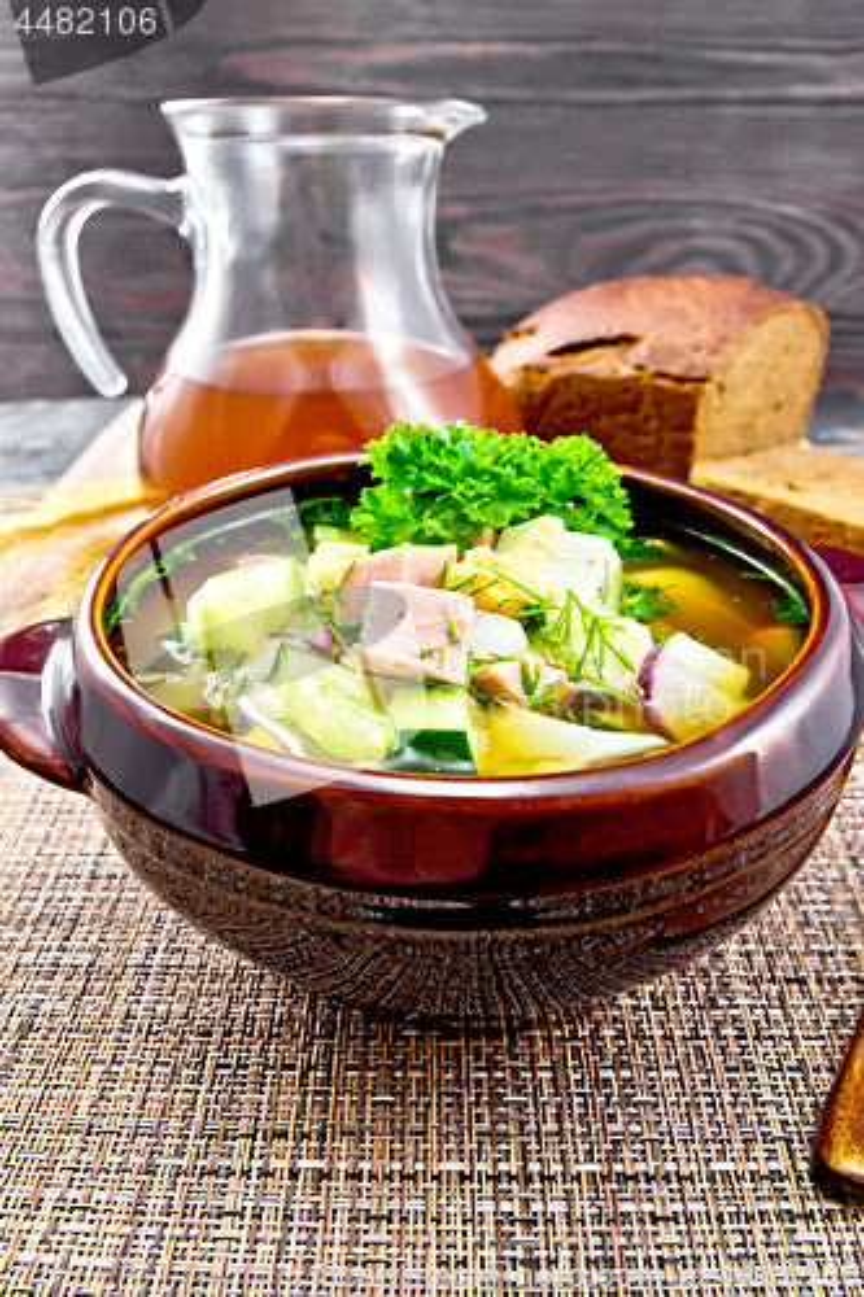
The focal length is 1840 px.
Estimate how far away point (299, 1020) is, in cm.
39.4
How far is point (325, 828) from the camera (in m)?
0.33
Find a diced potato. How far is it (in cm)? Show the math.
Position in the image: (551, 745)
Opposite edges: (483, 743), (665, 745)
Span in the image = √((665 - 483)² + (745 - 743)²) = 182 px
True span ≈ 3.5 cm
Distance from the camera = focal length × true span / span in the image = 1840 × 3.5 / 182 = 35.4 cm
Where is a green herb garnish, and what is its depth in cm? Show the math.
Position in the image: (483, 486)
Opposite edges: (304, 520), (621, 486)
Span in the image = √((621 - 304)² + (520 - 486)²) = 319 px
True span ≈ 7.1 cm
Distance from the camera = focal length × true span / span in the image = 1840 × 7.1 / 319 = 41.0 cm
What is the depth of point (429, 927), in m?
0.33
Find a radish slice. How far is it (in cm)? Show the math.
Position in the image: (681, 696)
Opposite edges: (642, 665), (717, 725)
Span in the image = √((717 - 642)² + (725 - 665)²) = 96 px
True span ≈ 1.9 cm
Distance from the camera = focal length × true span / span in the image = 1840 × 1.9 / 96 = 36.4 cm
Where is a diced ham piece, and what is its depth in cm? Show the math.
Position in the image: (413, 631)
Opposite edges: (364, 631), (470, 634)
Span in the image = √((470 - 364)² + (634 - 631)²) = 106 px
True span ≈ 2.1 cm
Distance from the camera = focal length × true span / span in the image = 1840 × 2.1 / 106 = 36.5 cm
